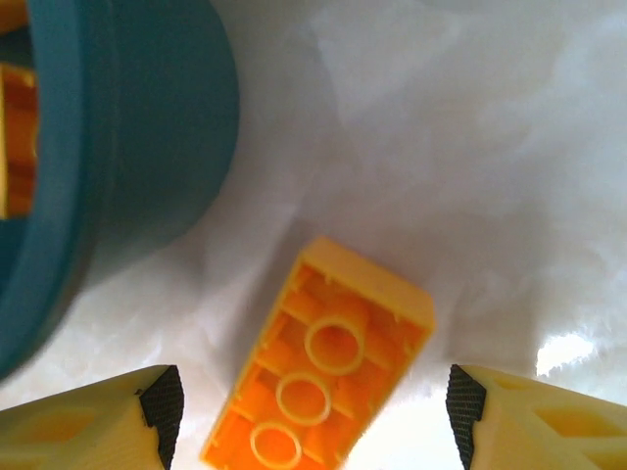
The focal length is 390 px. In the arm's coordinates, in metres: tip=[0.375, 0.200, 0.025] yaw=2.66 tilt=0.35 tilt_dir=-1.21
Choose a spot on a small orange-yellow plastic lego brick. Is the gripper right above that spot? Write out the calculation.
Small orange-yellow plastic lego brick: pixel (323, 377)
Going straight down, the gripper lands at: (316, 384)
Offset right in the image ≈ 0.004 m
Offset up in the image ≈ 0.005 m
Image right, in the arm's axes = (cos(yaw), sin(yaw)) = (cos(2.66), sin(2.66)) = (-0.886, 0.463)
Image up, in the arm's axes = (-sin(yaw), cos(yaw)) = (-0.463, -0.886)
Move = offset right × image right + offset up × image up = 0.004 × (-0.886, 0.463) + 0.005 × (-0.463, -0.886) = (-0.006, -0.003) m
New position = tip + move = (0.375, 0.200) + (-0.006, -0.003) = (0.369, 0.197) m
Distance to move = √((-0.006)² + (-0.003)²) = 0.007 m
Lined up (within 0.02 m)? 0.007 < 0.02, so yes
